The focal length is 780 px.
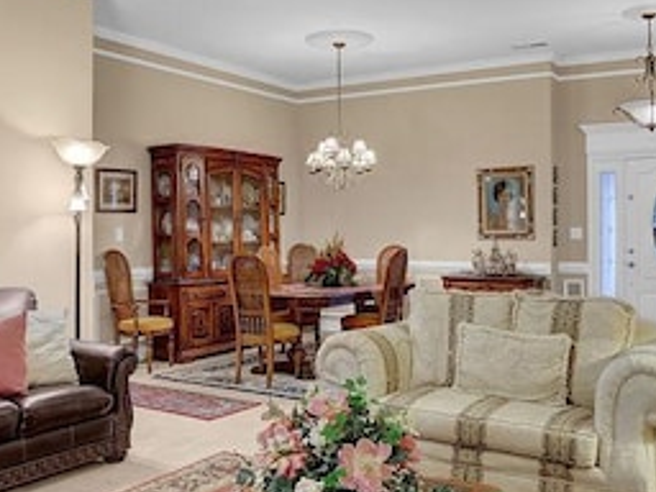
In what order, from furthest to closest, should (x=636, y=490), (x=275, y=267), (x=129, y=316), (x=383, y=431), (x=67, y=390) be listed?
1. (x=275, y=267)
2. (x=129, y=316)
3. (x=67, y=390)
4. (x=636, y=490)
5. (x=383, y=431)

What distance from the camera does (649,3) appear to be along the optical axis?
253 inches

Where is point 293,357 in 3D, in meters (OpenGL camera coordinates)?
(-0.31, -0.99, -6.84)

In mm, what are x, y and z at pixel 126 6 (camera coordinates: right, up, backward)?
(-1637, 1934, -6366)

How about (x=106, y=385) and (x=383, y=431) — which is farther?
(x=106, y=385)

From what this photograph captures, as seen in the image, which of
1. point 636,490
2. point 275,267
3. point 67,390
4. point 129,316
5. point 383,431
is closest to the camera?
point 383,431

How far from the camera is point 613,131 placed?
8.05 metres

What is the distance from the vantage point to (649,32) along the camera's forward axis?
7219mm

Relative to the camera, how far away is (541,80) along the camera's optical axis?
26.7 feet

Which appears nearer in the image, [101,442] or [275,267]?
[101,442]

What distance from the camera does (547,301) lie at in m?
3.99

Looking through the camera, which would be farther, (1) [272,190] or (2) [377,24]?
(1) [272,190]

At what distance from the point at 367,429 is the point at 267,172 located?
6.62 meters

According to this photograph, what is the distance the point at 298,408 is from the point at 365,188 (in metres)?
7.11

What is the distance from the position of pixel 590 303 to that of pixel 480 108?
492 cm

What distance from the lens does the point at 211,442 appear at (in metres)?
4.63

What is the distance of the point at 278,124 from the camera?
930 cm

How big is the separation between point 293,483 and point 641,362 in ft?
5.94

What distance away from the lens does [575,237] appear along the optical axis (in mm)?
8237

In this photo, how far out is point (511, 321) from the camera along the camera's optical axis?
4.00 m

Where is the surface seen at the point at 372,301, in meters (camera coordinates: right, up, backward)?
(0.40, -0.51, -7.17)

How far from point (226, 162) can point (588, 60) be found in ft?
12.6

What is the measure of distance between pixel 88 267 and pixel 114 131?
2.01m
